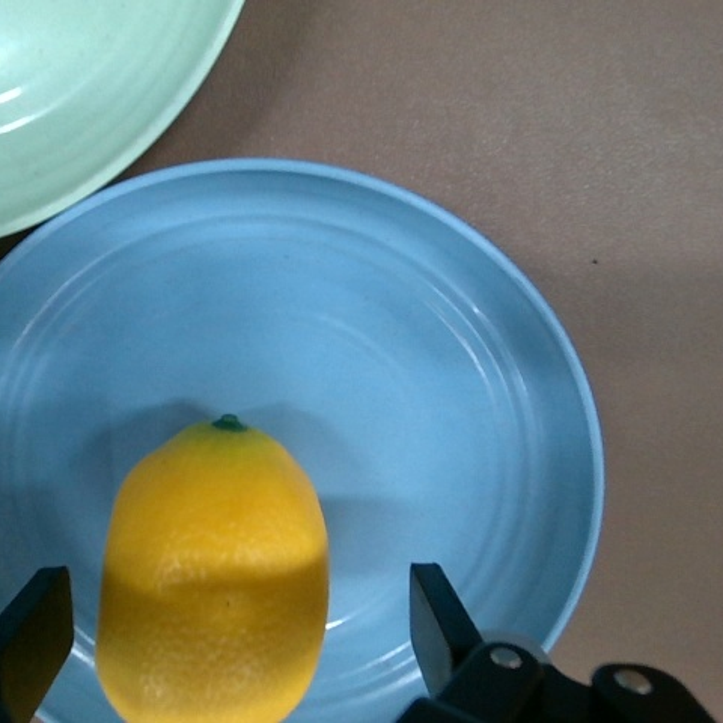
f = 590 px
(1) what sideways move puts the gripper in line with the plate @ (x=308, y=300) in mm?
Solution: 19 to the right
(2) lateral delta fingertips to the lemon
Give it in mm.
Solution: 4 to the left
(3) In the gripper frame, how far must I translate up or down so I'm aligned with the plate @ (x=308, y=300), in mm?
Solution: 77 up
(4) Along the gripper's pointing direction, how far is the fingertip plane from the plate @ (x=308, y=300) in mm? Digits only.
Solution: 13
